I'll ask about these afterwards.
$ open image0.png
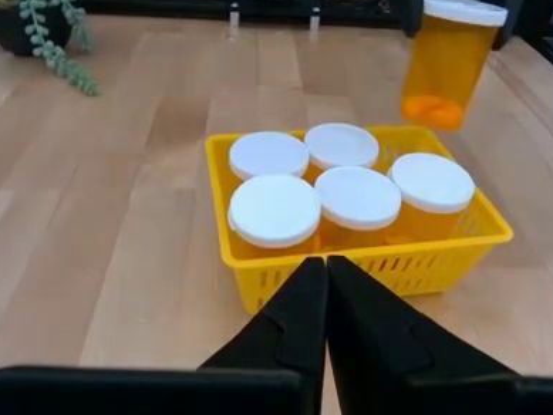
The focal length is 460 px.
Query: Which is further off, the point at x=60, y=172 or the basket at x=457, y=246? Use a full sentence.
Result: Of the point at x=60, y=172 and the basket at x=457, y=246, the one with the larger depth is the point at x=60, y=172.
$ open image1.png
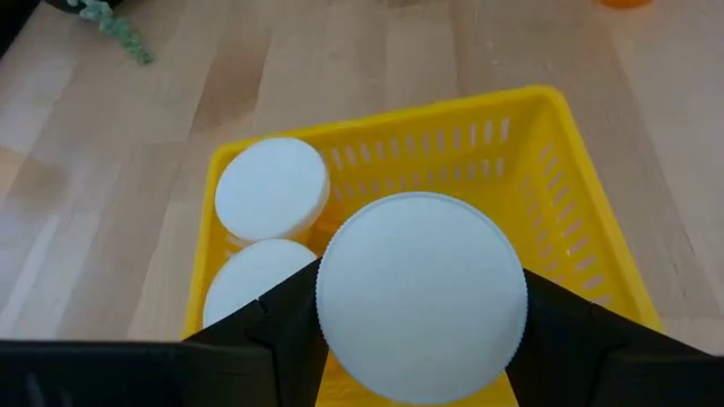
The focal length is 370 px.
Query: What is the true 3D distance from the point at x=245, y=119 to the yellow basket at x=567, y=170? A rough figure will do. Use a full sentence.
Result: A straight line from the point at x=245, y=119 to the yellow basket at x=567, y=170 would be 8 inches long.
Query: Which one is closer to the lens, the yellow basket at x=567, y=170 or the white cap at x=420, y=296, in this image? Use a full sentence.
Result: In the depth comparison of the yellow basket at x=567, y=170 and the white cap at x=420, y=296, the closer one is the white cap.
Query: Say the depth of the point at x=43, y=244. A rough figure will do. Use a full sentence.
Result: Looking through the camera, the point at x=43, y=244 is about 9 inches away.
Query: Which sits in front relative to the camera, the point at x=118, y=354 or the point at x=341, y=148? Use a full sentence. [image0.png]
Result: Between the point at x=341, y=148 and the point at x=118, y=354, the nearer to the camera turns out to be the point at x=118, y=354.
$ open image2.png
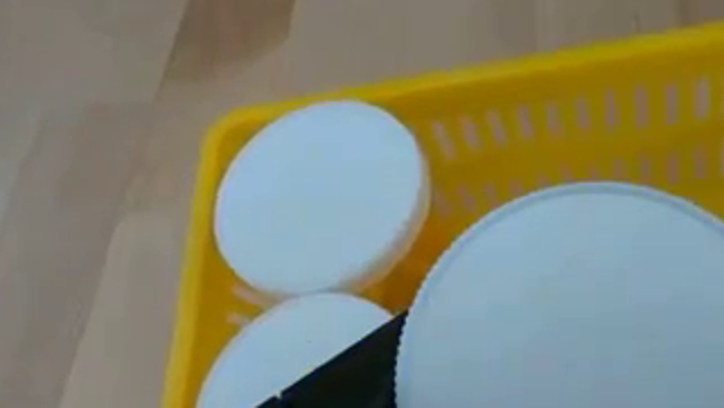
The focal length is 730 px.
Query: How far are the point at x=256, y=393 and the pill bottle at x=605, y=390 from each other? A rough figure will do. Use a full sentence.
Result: A straight line from the point at x=256, y=393 to the pill bottle at x=605, y=390 would be 3 inches long.
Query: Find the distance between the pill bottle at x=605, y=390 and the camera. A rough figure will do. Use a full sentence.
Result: The camera's distance to the pill bottle at x=605, y=390 comes out to 3 inches.
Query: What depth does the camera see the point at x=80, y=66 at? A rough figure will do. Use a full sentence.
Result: The point at x=80, y=66 lies at roughly 12 inches from the camera.
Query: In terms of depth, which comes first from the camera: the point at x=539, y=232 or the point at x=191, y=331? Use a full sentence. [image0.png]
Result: Of the point at x=539, y=232 and the point at x=191, y=331, nearest the camera position is the point at x=191, y=331.
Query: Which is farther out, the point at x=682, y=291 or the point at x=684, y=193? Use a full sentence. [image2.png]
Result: Seen from the camera, of the point at x=682, y=291 and the point at x=684, y=193 the further one is the point at x=684, y=193.
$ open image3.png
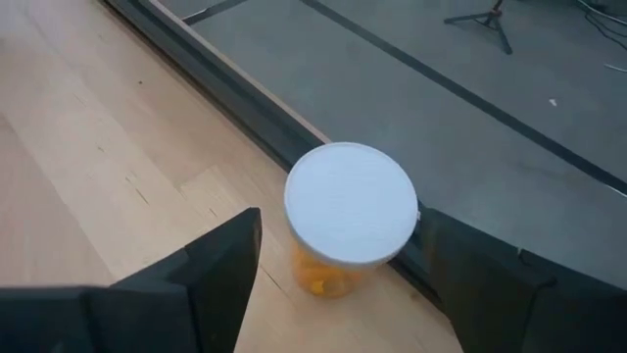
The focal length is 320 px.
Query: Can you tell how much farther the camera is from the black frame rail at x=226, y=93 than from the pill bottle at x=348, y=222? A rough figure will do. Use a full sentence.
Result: Relative to the pill bottle at x=348, y=222, the black frame rail at x=226, y=93 is further back by 4 inches.
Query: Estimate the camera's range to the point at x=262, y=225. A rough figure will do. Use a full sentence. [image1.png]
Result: In camera coordinates, the point at x=262, y=225 has a depth of 5 inches.
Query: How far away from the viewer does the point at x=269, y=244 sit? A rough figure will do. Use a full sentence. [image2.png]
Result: Seen from the camera, the point at x=269, y=244 lies at a depth of 6 inches.
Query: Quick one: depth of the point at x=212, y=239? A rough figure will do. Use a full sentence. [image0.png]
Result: The point at x=212, y=239 lies at roughly 12 inches from the camera.
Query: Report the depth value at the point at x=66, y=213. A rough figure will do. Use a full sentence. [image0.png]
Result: The point at x=66, y=213 has a depth from the camera of 12 inches.
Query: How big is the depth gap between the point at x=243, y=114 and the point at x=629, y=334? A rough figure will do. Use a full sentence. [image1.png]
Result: Measured from the camera, the point at x=243, y=114 sits behind the point at x=629, y=334 by 8 inches.
